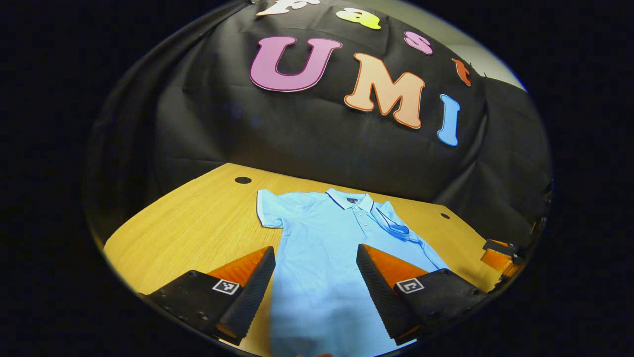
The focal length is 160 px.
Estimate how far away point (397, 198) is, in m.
0.63
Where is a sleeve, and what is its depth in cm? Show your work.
Position in the image: (278, 208)
Opposite edges: (256, 207), (303, 212)
Span in pixels = √((303 − 256)² + (212 − 207)²) = 47 px
Physical span ≈ 11.2 cm
Distance = focal length × physical span / span in pixels = 160 × 11.2 / 47 = 38.1 cm
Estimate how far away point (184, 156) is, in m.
0.47
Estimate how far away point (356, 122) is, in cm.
50.6
